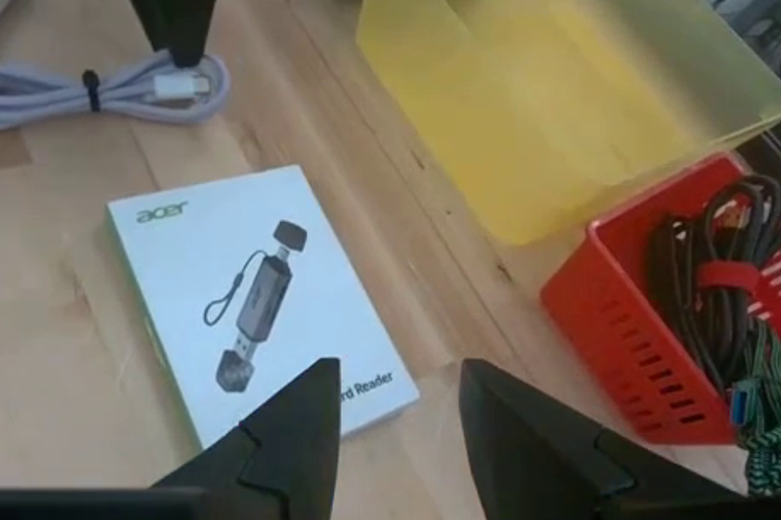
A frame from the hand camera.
Suppose the planner flips the frame vertically. Which side, right or left, holds the red basket at 645,370?
Right
Would panning the wrist camera slightly left bring the red basket at 645,370 nearer the image centre?
No
